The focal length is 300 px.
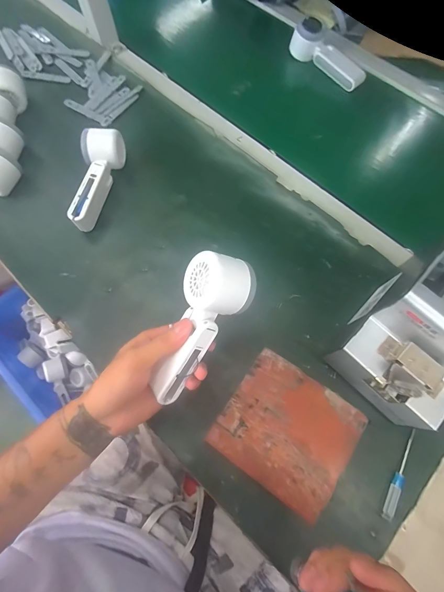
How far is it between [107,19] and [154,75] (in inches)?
5.43

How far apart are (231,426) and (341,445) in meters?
0.126

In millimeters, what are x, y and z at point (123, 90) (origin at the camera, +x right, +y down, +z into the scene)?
(-185, -384, 562)

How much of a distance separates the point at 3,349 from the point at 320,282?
0.922m

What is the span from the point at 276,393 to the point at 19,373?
817mm

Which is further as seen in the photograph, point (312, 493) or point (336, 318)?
point (336, 318)

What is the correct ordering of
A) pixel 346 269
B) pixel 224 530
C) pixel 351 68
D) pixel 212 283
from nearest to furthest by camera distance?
pixel 212 283 < pixel 346 269 < pixel 224 530 < pixel 351 68

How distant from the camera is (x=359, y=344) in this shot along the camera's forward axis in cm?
34.3

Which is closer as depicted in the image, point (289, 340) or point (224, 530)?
point (289, 340)

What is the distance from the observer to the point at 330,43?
1.964 feet

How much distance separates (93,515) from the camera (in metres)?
0.436

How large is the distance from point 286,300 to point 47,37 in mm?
722

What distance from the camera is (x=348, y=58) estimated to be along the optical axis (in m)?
0.605

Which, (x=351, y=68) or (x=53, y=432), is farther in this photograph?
(x=351, y=68)

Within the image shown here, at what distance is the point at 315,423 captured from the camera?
348 millimetres

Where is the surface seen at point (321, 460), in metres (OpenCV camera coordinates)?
(0.112, 0.185, 0.338)

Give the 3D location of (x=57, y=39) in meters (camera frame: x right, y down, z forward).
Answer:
(-0.337, -0.526, 0.614)

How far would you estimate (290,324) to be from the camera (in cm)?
42.9

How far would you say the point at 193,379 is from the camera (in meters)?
0.310

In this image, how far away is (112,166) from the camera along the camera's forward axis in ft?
1.598

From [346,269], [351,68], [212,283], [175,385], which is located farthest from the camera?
[351,68]

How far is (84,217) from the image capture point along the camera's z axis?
44.3 cm

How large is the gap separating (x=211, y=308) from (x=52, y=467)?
0.725 ft
